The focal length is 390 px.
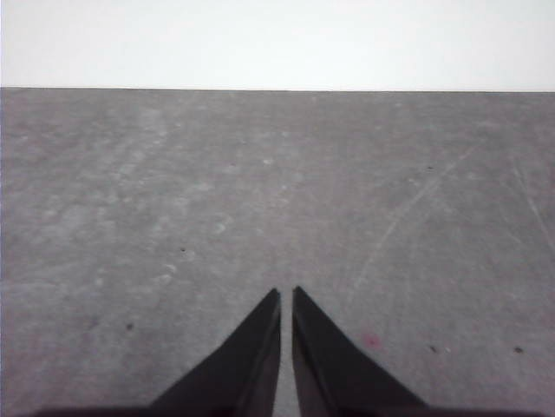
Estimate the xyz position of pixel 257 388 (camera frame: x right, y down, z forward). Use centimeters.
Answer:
(-0.6, 3.7, 8.0)

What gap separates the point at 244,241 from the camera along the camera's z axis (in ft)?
1.10

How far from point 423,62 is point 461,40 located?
63 millimetres

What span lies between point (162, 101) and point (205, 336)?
0.49 metres

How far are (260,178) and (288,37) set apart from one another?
32.3cm

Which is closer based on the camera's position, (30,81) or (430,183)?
(430,183)

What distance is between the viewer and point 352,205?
0.38 m

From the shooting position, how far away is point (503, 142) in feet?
1.66

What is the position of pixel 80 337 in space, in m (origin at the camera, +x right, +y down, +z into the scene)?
(-0.131, 0.083, 0.252)

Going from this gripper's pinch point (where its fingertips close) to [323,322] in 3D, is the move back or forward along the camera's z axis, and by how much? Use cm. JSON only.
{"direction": "back", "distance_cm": 2.6}

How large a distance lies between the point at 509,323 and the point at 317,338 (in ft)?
0.75

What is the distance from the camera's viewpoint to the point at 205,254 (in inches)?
12.64

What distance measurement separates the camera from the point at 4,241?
13.15 inches

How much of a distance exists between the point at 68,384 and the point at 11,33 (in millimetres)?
665

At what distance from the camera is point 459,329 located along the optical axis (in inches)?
10.13

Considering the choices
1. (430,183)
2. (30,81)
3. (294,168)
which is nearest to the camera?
(430,183)

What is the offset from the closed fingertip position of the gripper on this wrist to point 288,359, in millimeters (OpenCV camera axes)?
(1, 64, 119)

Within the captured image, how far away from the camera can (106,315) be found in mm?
267

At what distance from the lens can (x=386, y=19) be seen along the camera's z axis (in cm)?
61.3

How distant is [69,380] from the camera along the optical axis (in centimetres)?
22.7

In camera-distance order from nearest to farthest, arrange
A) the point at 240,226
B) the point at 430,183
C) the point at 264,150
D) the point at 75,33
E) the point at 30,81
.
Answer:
1. the point at 240,226
2. the point at 430,183
3. the point at 264,150
4. the point at 75,33
5. the point at 30,81

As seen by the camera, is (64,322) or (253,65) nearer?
(64,322)

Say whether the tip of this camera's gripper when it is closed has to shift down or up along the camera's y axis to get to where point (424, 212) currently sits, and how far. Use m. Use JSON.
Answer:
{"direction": "up", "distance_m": 0.025}

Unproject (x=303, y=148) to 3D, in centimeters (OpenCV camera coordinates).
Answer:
(2.3, -7.3, 49.0)

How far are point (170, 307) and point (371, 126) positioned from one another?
1.276ft

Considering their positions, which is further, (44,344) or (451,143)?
(451,143)

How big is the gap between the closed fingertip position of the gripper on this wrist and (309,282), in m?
0.17
